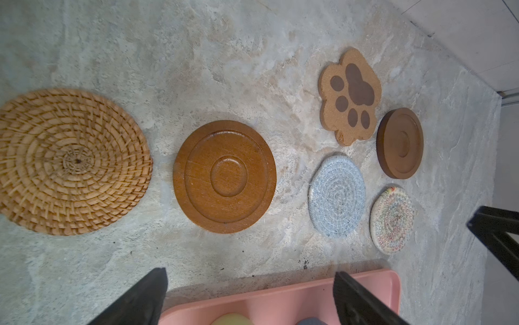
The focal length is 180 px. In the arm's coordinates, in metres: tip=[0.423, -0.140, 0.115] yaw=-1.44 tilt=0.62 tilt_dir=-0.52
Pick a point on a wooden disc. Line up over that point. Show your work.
Wooden disc: at (224, 168)
Spot straight below the gripper: (211, 227)
Offset right in the picture ~ 0.013 m
Offset up in the picture ~ 0.056 m
Picture right, in the arm's axes = (cos(yaw), sin(yaw)) = (cos(-1.44), sin(-1.44)) = (0.130, -0.991)
Picture up, in the arm's axes = (-sin(yaw), cos(yaw)) = (0.991, 0.130)
Move = offset right * picture right + offset up * picture up = 0.013 * (0.130, -0.991) + 0.056 * (0.991, 0.130) = (0.057, -0.006) m
Target = tip + move = (0.423, -0.140) + (0.057, -0.006) = (0.480, -0.146) m
Distance to move = sqrt(0.057**2 + (-0.006)**2) = 0.057 m
Already lined up (within 0.02 m)? 0.057 >= 0.02, so no
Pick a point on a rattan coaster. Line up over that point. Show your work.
Rattan coaster: at (76, 163)
Spot straight below the gripper: (211, 227)
Offset right in the picture ~ -0.106 m
Offset up in the picture ~ 0.059 m
Picture right, in the arm's axes = (cos(yaw), sin(yaw)) = (cos(-1.44), sin(-1.44)) = (0.130, -0.991)
Picture up, in the arm's axes = (-sin(yaw), cos(yaw)) = (0.991, 0.130)
Move = offset right * picture right + offset up * picture up = -0.106 * (0.130, -0.991) + 0.059 * (0.991, 0.130) = (0.045, 0.113) m
Target = tip + move = (0.423, -0.140) + (0.045, 0.113) = (0.468, -0.027) m
Distance to move = sqrt(0.045**2 + 0.113**2) = 0.122 m
Already lined up (within 0.02 m)? 0.122 >= 0.02, so no
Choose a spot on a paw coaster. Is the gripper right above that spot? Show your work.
Paw coaster: at (350, 89)
Spot straight below the gripper: (211, 227)
Offset right in the picture ~ 0.199 m
Offset up in the picture ~ 0.163 m
Picture right, in the arm's axes = (cos(yaw), sin(yaw)) = (cos(-1.44), sin(-1.44)) = (0.130, -0.991)
Picture up, in the arm's axes = (-sin(yaw), cos(yaw)) = (0.991, 0.130)
Move = offset right * picture right + offset up * picture up = 0.199 * (0.130, -0.991) + 0.163 * (0.991, 0.130) = (0.187, -0.176) m
Target = tip + move = (0.423, -0.140) + (0.187, -0.176) = (0.610, -0.316) m
Distance to move = sqrt(0.187**2 + (-0.176)**2) = 0.257 m
Lined up (within 0.02 m)? 0.257 >= 0.02, so no
